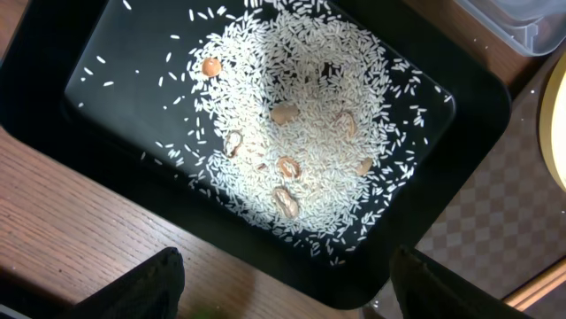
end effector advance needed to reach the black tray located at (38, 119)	10 cm
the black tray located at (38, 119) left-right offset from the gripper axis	16 cm left
